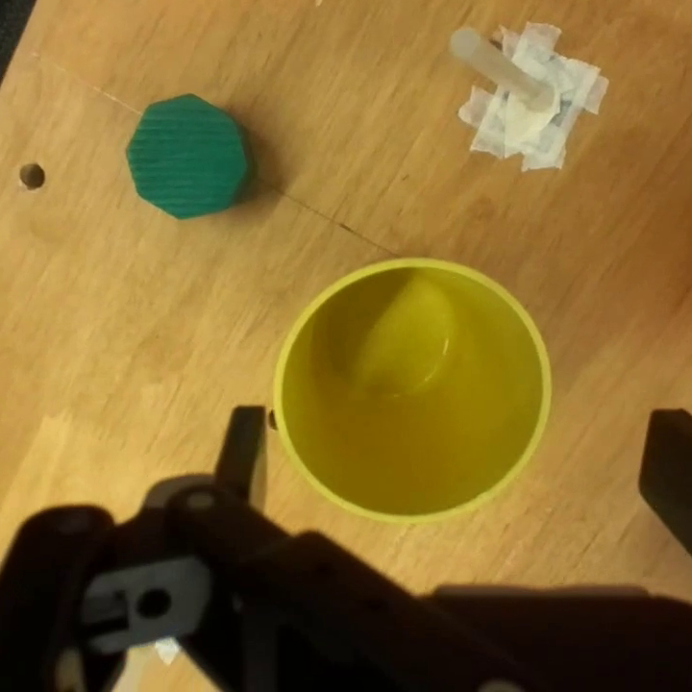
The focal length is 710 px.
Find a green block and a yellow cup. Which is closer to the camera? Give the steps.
Green block: at (190, 164), depth ~ 22.6 cm
Yellow cup: at (413, 376), depth ~ 28.1 cm
Comparison: 22.6 < 28.1
Closer to the camera: green block
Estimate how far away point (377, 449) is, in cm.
24.3
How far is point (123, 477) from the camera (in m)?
0.294
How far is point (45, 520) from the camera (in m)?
0.107
